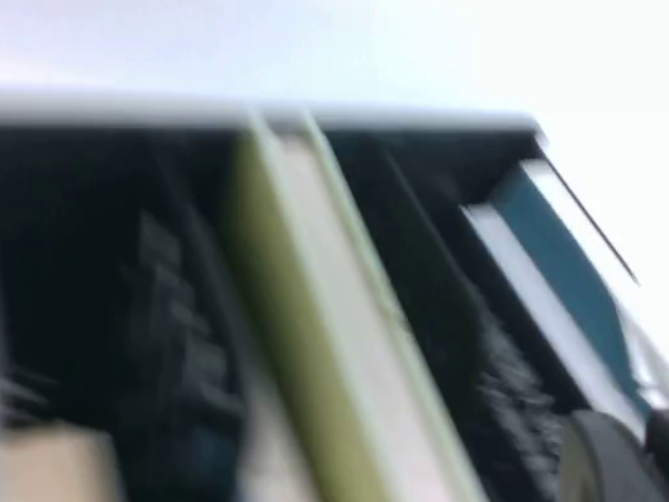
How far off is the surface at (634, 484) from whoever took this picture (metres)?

About 0.087 m from the camera.

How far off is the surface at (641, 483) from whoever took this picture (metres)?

About 0.087 m from the camera.

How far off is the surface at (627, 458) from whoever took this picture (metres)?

About 0.094 m from the camera.

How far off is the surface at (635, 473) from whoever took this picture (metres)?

About 0.090 m from the camera.

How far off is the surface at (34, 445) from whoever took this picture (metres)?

About 0.220 m from the camera.

